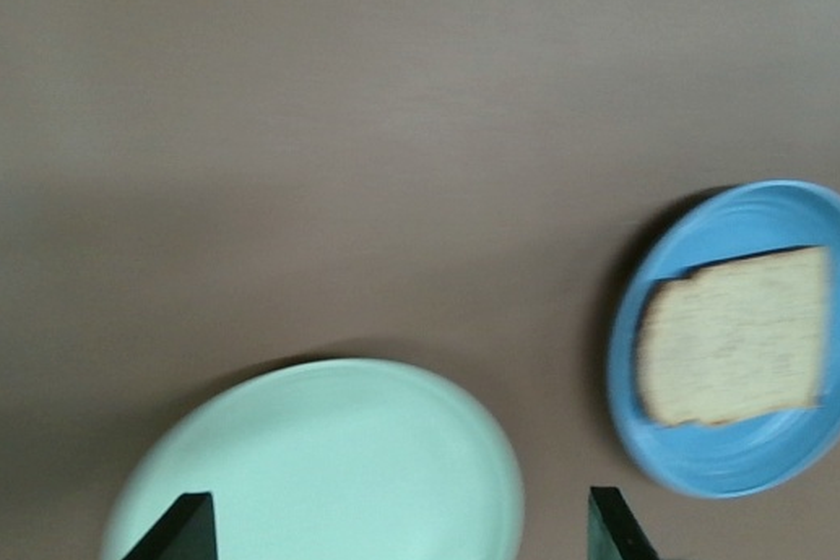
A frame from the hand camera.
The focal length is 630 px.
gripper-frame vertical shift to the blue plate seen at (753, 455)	80 millimeters down.
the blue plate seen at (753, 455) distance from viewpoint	402 millimeters.
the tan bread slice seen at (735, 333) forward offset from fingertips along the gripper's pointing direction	212 millimeters.
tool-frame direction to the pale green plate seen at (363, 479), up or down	Down.
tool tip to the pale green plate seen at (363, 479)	180 millimeters.
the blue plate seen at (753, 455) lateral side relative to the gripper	Right.
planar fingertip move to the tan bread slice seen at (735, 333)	183 millimeters to the right, 4 millimeters up.
